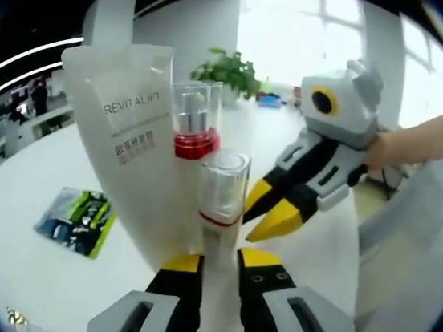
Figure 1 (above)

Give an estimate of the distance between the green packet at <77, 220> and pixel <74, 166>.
~21.0 centimetres.

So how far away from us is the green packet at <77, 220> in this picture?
~17.5 centimetres.

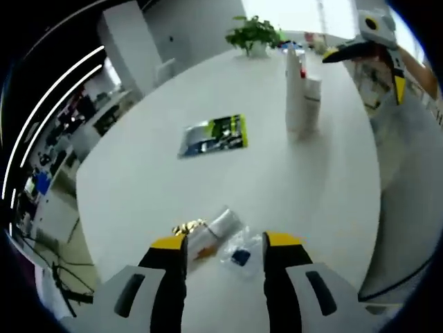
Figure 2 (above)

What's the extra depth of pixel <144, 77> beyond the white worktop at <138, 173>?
~171.9 centimetres.

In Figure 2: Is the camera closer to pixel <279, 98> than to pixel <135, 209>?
No.

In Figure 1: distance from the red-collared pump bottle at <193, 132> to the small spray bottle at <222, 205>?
~5.0 centimetres.

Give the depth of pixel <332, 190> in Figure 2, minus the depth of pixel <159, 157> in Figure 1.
10.2 centimetres.

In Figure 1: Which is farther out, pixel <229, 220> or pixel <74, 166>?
Pixel <74, 166>.

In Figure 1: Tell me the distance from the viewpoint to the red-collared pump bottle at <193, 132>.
~11.0 centimetres.

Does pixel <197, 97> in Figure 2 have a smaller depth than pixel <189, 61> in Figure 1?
Yes.

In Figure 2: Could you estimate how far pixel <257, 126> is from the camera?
~32.4 centimetres.

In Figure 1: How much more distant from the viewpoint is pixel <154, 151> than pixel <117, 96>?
~2.6 centimetres.

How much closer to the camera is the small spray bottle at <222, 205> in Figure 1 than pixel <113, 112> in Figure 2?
215.9 centimetres.

